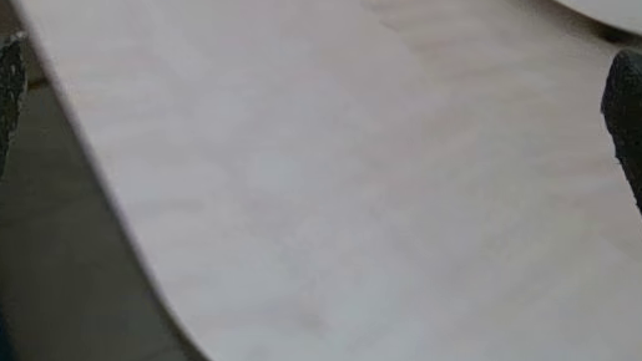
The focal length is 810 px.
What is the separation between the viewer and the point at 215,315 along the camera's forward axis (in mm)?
339

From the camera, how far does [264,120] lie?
42.2 centimetres

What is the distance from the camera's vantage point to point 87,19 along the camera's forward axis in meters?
0.473

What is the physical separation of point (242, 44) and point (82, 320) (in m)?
0.832

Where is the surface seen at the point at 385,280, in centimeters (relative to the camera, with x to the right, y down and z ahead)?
(2.6, 4.2, 35.9)

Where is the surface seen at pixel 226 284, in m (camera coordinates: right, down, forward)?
(-0.042, 0.043, 0.351)

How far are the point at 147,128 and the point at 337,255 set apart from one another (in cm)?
12.1

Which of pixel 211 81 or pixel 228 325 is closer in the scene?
pixel 228 325

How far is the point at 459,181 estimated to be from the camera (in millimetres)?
403

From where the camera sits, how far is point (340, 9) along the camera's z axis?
49.3 centimetres

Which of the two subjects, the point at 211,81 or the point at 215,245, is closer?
the point at 215,245

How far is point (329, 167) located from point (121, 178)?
10.1 centimetres

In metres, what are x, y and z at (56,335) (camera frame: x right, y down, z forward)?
(-0.385, 0.222, 1.166)

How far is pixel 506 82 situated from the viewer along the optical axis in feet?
1.494

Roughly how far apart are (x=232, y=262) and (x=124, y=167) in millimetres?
77

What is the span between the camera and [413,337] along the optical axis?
34.1 cm

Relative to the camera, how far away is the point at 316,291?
352mm

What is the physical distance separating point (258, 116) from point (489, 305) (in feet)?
0.492

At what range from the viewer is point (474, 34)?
0.485 metres

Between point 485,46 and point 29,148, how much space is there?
1104 mm
